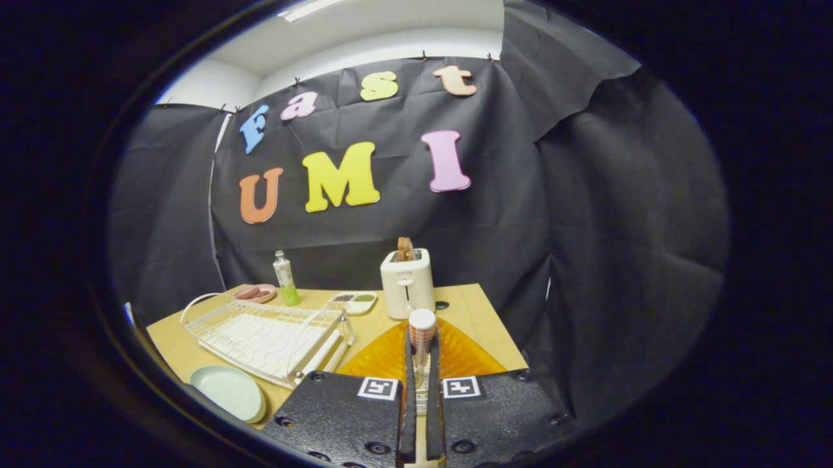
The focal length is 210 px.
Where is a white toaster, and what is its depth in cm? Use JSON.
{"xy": [406, 275], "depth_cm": 48.6}
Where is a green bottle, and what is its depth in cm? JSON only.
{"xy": [282, 264], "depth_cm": 59.2}
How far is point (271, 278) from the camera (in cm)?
85.7
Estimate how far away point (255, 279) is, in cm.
85.3
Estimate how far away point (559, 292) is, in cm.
73.4
